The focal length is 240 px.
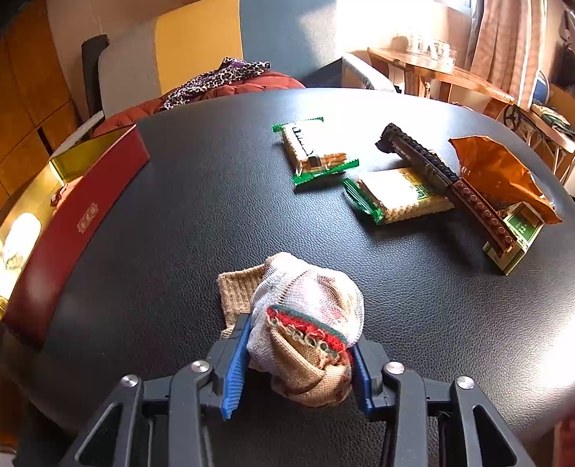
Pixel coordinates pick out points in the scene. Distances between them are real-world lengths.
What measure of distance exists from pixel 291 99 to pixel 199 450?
0.435m

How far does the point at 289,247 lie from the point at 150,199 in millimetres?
161

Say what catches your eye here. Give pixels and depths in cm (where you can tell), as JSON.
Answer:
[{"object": "beige balled sock", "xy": [305, 327], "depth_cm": 8.3}, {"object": "orange foil bag", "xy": [495, 173], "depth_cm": 14.6}, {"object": "black round table", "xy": [217, 200], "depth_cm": 21.0}, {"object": "dark brick bar", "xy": [435, 168], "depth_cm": 16.2}, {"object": "small green box", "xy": [525, 223]}]

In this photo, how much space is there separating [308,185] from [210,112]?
0.919 feet

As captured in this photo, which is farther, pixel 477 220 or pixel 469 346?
pixel 477 220

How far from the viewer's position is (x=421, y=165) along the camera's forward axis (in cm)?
17.5

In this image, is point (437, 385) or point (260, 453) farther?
point (260, 453)

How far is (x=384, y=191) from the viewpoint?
0.171 metres

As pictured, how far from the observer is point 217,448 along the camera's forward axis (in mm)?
86

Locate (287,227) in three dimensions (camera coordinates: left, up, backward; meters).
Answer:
(0.000, 0.004, -0.180)

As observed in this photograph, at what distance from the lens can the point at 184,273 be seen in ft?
0.529

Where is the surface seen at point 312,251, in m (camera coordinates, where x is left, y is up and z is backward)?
(-0.017, -0.012, -0.164)

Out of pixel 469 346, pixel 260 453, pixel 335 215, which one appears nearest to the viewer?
pixel 260 453

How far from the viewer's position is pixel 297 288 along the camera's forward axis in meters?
0.096

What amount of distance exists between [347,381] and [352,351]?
12 millimetres

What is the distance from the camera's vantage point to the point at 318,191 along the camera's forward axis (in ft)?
0.677

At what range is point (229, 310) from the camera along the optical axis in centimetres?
13.3

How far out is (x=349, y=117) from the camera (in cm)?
31.0
